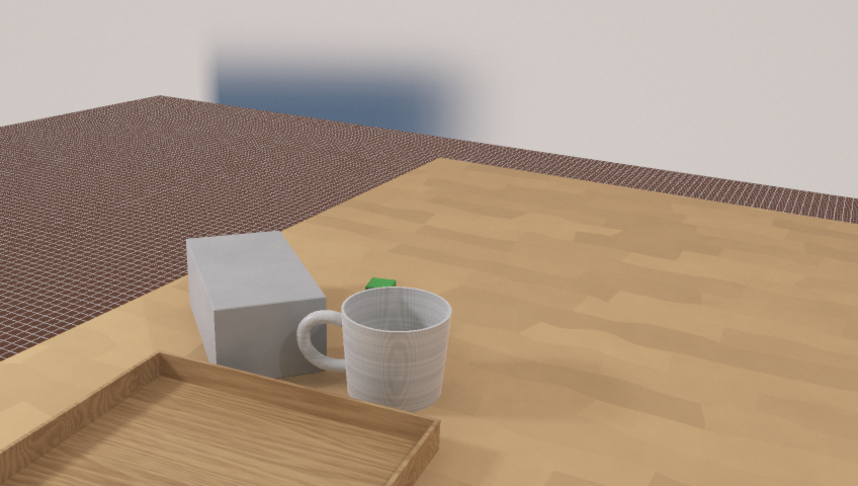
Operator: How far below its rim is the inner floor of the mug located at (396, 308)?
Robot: 58 mm.
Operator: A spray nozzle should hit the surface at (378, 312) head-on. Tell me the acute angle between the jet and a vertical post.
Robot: 86°.
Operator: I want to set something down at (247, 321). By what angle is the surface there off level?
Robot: 90°.
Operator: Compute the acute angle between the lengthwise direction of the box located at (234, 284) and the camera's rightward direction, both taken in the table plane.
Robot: 68°.
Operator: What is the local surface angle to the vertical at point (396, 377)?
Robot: 4°.
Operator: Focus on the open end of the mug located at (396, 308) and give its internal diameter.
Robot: 77 mm.
